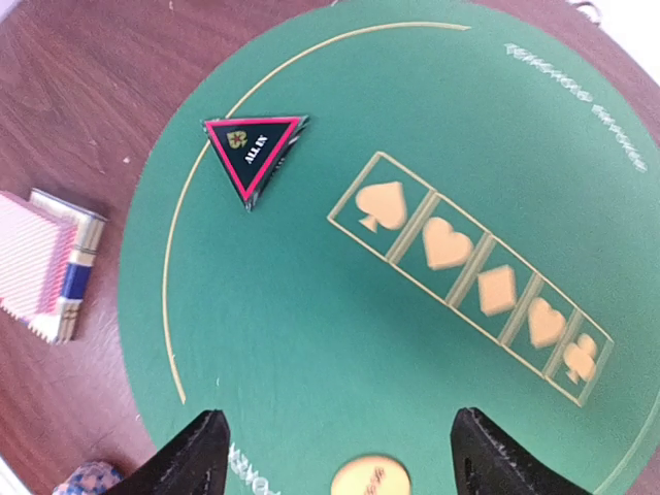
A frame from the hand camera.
If you stretched a string from the red-black triangle marker at <256, 149> straight to the point at <175, 23>, how long would it be? [mm]
156 mm
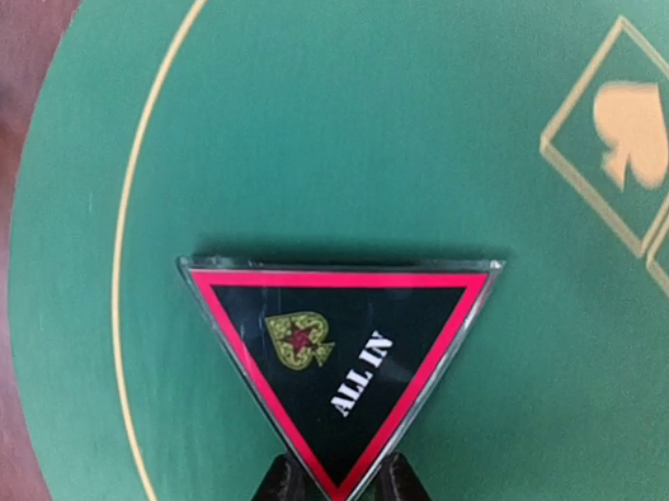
If you stretched a string from the red-black triangle marker at <340, 349> straight to the green felt mat at <428, 95>, how long would it be? [mm]
61 mm
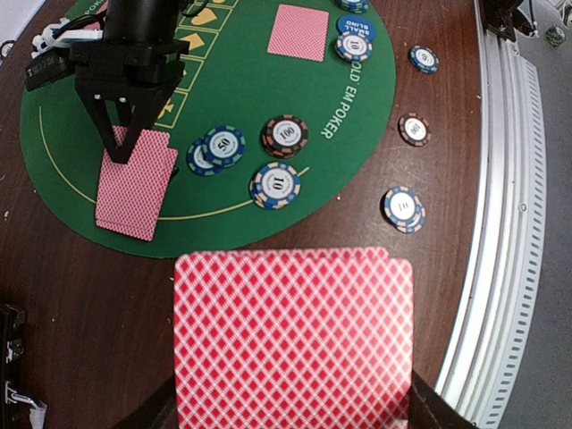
If you stretched a string from the point at <396, 199> straight to the metal rail at <500, 223>, how long would it be? [mm]
147 mm
